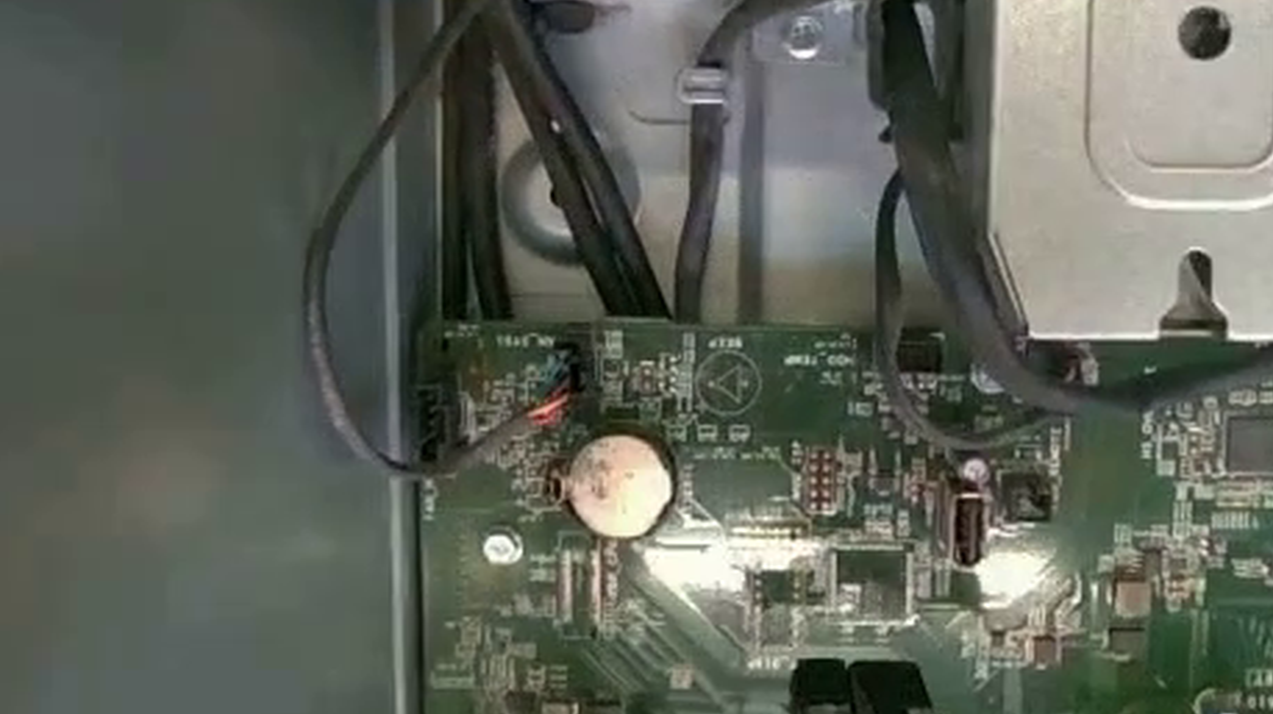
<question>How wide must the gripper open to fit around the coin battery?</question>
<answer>21 mm.</answer>
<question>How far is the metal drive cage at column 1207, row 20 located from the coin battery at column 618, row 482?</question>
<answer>134 mm.</answer>
